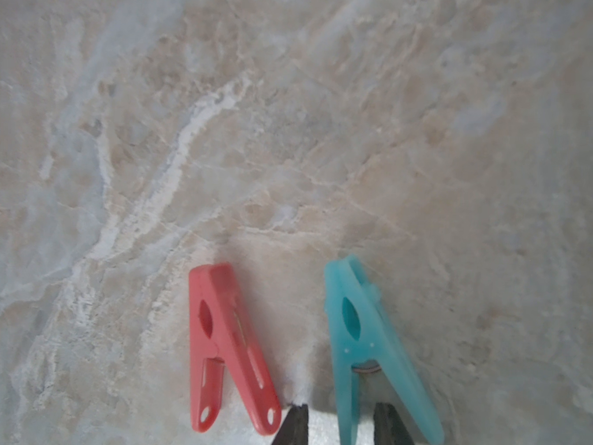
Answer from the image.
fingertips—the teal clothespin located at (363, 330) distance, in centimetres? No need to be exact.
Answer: 3
